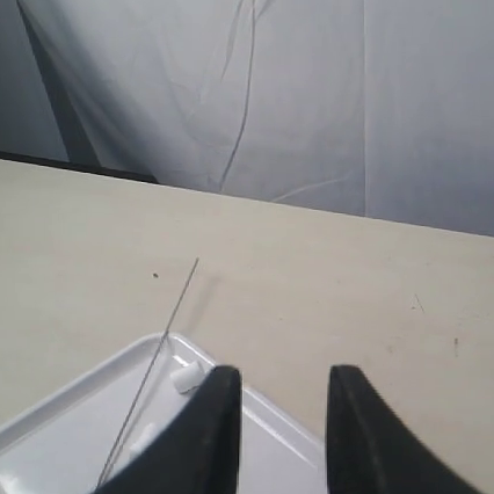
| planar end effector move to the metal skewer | left: 12.3 cm and down: 20.8 cm |
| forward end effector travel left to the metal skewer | 26.1 cm |
